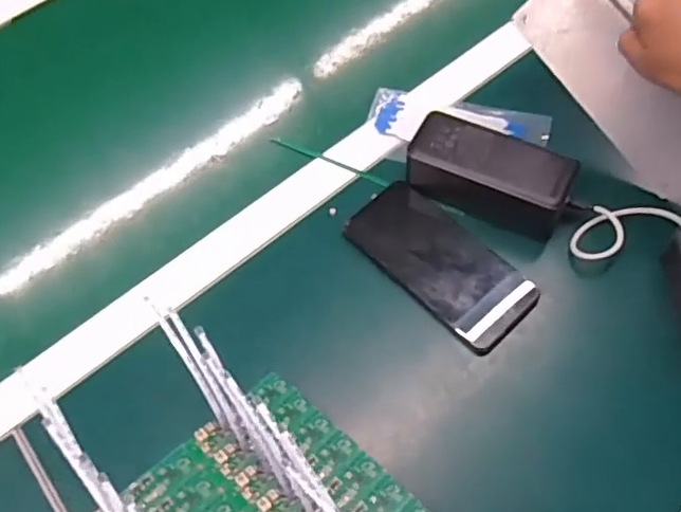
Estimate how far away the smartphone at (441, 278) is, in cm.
48.7
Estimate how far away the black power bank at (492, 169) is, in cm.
49.4
